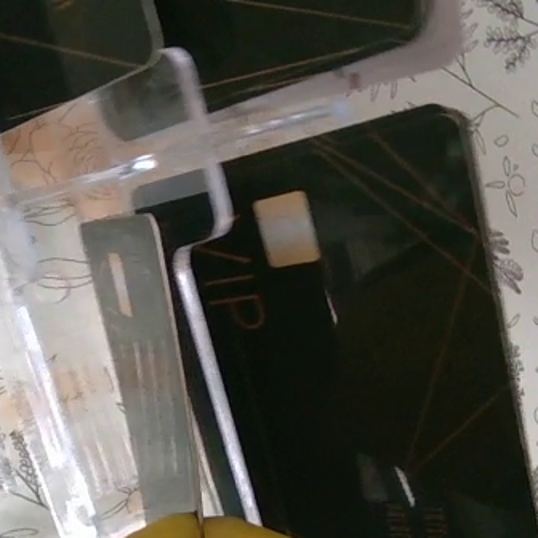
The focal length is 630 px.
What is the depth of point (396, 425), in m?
0.094
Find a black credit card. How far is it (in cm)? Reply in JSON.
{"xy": [362, 357], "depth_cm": 9.4}
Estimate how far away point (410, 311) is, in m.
0.088
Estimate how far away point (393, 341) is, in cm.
9.1
